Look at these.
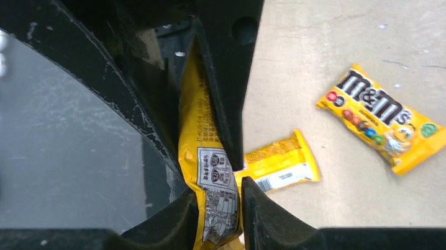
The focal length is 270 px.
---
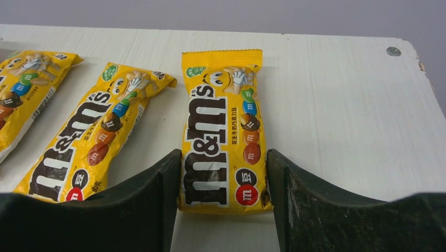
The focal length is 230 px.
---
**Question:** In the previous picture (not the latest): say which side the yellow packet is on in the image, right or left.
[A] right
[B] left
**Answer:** A

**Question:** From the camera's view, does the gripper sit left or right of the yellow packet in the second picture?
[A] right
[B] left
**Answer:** A

